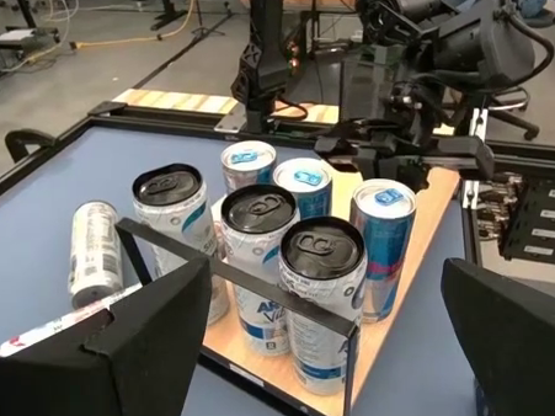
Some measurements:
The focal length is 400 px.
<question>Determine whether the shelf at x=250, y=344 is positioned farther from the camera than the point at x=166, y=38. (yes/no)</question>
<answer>no</answer>
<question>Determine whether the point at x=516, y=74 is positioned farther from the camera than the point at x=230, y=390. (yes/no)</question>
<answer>no</answer>
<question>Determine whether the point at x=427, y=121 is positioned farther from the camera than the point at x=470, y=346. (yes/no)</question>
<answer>yes</answer>
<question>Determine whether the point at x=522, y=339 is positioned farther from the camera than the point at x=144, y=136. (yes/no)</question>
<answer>no</answer>
